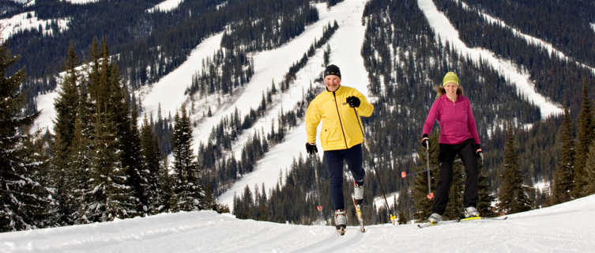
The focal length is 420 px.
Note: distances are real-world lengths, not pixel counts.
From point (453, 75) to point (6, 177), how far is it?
1761 cm

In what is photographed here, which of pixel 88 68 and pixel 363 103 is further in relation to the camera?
pixel 88 68

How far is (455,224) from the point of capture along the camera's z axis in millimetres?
6355

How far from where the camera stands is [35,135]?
19625 mm

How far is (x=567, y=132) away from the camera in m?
36.6

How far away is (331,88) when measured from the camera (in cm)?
664

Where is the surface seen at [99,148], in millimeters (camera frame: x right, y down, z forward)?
(-11188, 1226, 23688)

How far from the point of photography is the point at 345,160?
6809mm

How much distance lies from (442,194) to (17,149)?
17.3 m

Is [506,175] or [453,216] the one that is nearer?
[453,216]

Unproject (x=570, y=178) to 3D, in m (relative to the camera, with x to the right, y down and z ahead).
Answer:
(23.42, 4.43, 35.97)

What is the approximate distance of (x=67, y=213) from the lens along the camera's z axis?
26.5 metres

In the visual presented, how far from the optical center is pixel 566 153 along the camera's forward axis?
36.6 meters

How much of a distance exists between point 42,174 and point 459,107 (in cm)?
2053

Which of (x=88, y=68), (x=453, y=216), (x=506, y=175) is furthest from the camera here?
(x=88, y=68)

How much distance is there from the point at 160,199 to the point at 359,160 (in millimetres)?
29849

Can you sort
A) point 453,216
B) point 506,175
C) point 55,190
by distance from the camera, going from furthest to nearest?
point 506,175 → point 453,216 → point 55,190

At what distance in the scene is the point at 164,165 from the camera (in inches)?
1538

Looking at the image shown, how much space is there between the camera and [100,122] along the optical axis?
2448 centimetres

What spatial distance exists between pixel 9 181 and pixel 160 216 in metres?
12.6

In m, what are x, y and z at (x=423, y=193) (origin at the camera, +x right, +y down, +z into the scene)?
(8.43, 4.48, 28.17)

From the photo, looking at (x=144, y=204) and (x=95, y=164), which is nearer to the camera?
(x=95, y=164)

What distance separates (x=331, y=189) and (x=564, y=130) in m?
37.8
